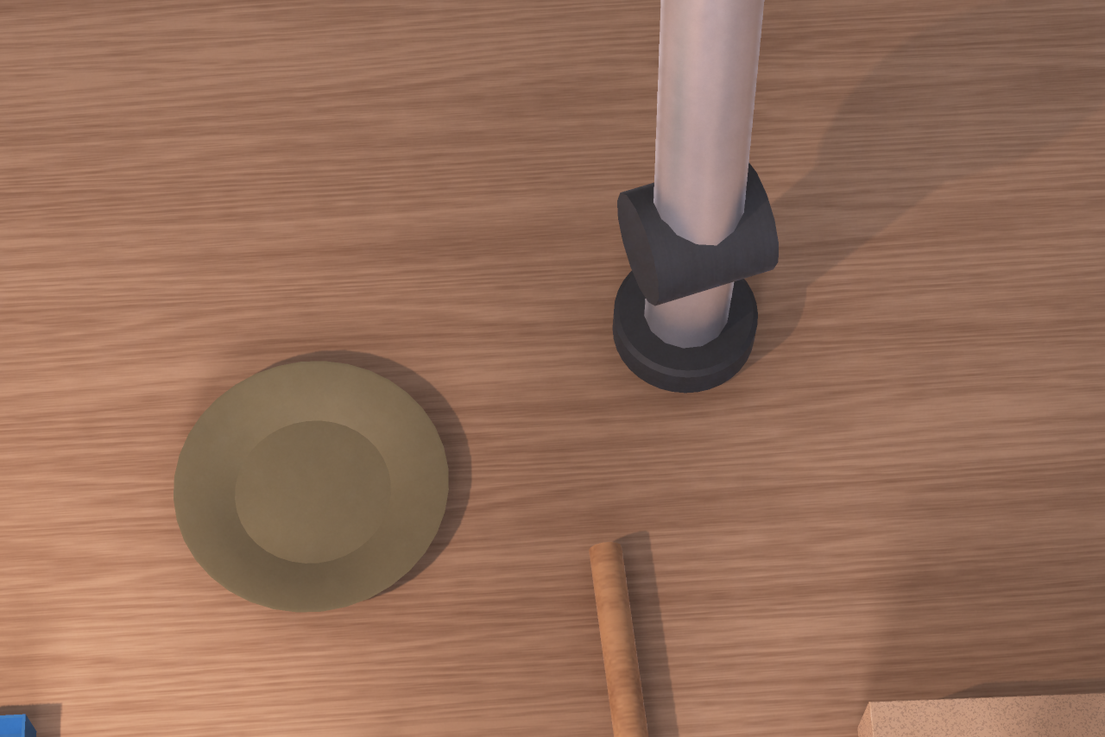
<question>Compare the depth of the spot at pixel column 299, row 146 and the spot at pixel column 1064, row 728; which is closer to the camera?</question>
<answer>spot at pixel column 1064, row 728</answer>
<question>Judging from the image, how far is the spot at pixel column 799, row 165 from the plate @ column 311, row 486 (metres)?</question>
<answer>0.49</answer>
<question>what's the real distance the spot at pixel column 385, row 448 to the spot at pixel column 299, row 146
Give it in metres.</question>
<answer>0.29</answer>
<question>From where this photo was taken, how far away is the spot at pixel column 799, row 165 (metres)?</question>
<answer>1.83</answer>
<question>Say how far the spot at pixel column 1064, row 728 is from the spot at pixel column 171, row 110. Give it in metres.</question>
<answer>0.88</answer>
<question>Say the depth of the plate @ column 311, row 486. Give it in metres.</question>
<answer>1.69</answer>
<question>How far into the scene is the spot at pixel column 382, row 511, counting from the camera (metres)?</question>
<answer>1.68</answer>
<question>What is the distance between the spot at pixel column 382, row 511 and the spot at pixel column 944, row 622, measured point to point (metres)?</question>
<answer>0.43</answer>
